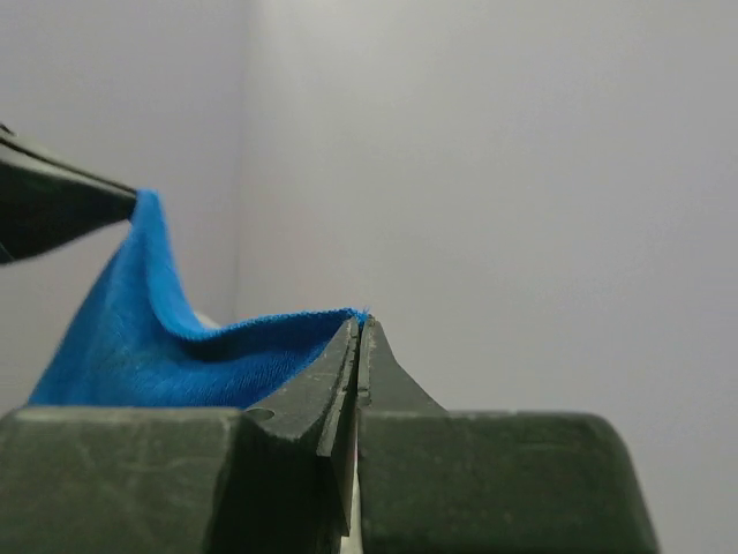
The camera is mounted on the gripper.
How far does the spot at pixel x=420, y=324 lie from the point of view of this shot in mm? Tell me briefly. The camera is 776 millimeters from the spot at pixel x=420, y=324.
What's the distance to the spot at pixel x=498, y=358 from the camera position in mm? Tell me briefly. Around 691 millimeters.
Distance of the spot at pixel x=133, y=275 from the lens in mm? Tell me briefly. That's 251 millimeters.
